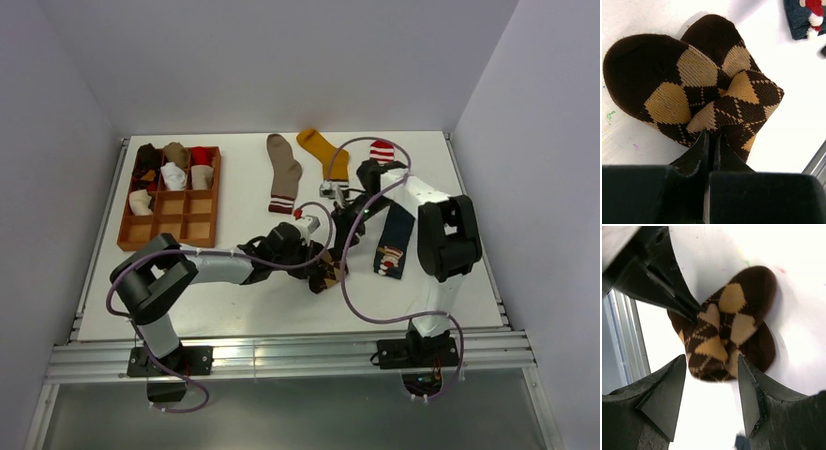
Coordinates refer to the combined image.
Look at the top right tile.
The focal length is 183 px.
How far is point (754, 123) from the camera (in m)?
0.141
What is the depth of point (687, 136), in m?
0.151
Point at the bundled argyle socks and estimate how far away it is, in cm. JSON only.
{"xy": [700, 93], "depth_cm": 14.8}
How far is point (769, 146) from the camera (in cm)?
21.8
